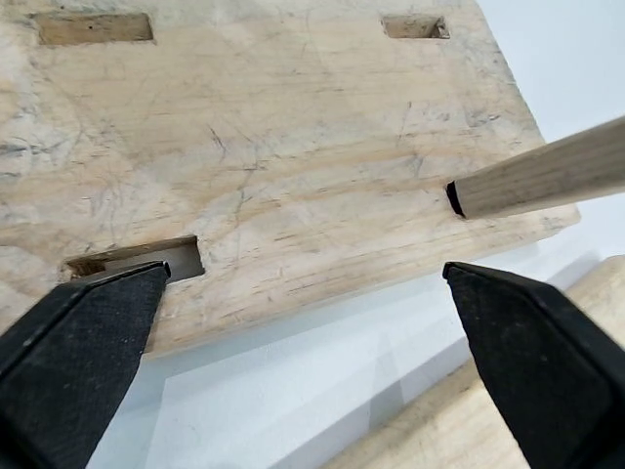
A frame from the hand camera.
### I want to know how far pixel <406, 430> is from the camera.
About 11 centimetres from the camera.

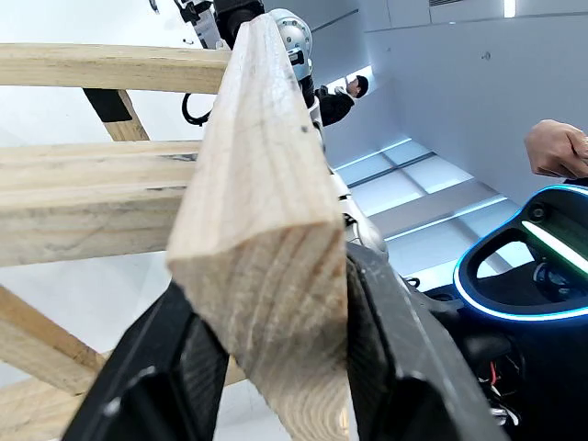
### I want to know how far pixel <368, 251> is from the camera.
About 8 centimetres from the camera.

